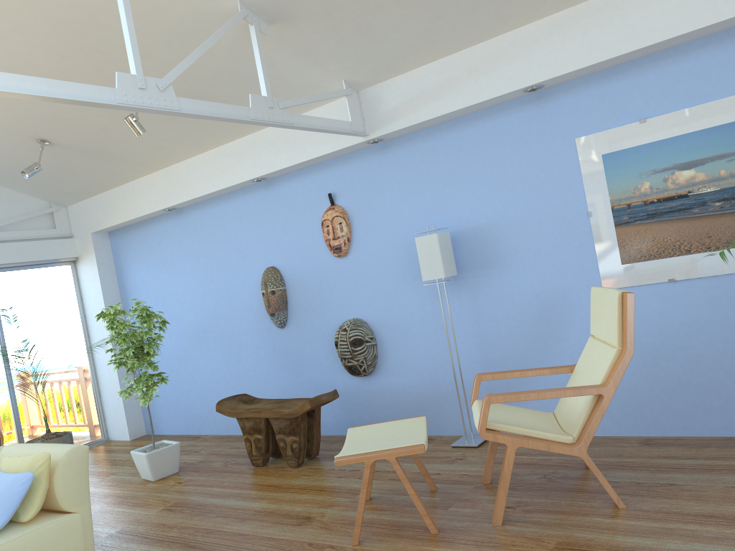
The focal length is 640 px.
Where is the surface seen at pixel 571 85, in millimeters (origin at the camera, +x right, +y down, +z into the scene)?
(1237, -1154, 3856)

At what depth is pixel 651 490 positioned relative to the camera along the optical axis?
306 cm

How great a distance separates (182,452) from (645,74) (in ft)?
15.4

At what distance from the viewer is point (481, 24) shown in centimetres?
378

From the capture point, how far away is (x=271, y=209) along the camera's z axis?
17.7 ft

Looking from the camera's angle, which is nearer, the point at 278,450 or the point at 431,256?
the point at 431,256

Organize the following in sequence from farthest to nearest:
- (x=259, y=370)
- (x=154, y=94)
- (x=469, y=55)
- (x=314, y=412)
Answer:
(x=259, y=370), (x=314, y=412), (x=469, y=55), (x=154, y=94)

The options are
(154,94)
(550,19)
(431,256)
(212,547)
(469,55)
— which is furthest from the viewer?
(431,256)

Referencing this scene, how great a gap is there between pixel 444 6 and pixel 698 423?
2.81 metres

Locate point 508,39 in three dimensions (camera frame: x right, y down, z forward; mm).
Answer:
(852, -1429, 3846)

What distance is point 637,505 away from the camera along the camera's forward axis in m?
2.93

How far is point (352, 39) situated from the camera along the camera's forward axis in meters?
3.97

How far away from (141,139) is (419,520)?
383 centimetres

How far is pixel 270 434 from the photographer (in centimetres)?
473

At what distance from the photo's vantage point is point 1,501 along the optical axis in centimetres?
317

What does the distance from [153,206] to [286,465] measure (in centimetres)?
280

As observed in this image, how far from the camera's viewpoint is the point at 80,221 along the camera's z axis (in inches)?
264

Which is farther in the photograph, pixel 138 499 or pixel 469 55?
pixel 138 499

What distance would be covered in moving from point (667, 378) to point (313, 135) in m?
2.92

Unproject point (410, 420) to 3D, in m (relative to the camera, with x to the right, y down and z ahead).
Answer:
(0.24, 0.81, 3.56)

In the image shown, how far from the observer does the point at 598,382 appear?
300cm

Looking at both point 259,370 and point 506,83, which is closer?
point 506,83

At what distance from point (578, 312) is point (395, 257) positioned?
4.54ft
